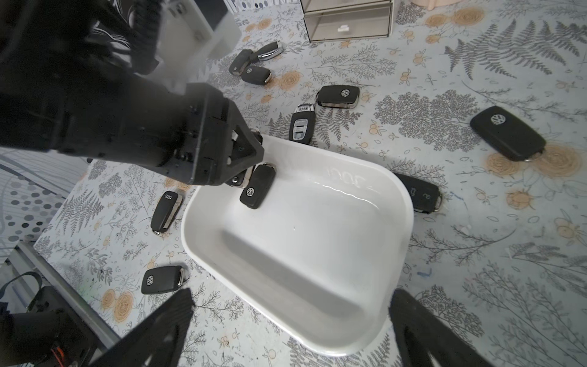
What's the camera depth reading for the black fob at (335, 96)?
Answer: About 32.2 cm
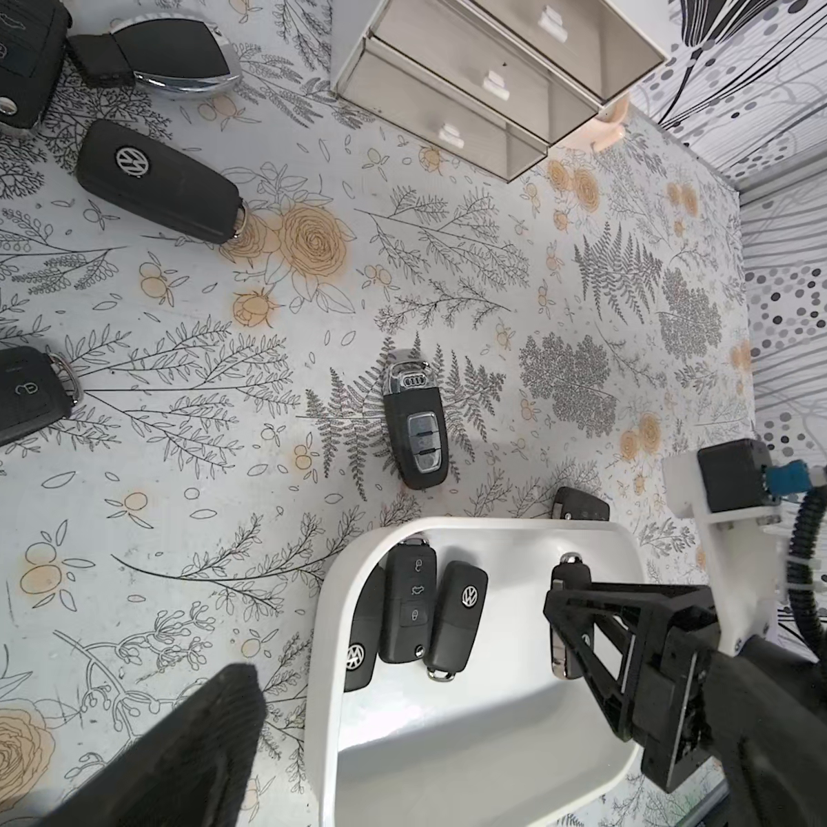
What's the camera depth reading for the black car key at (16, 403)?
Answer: About 18.6 cm
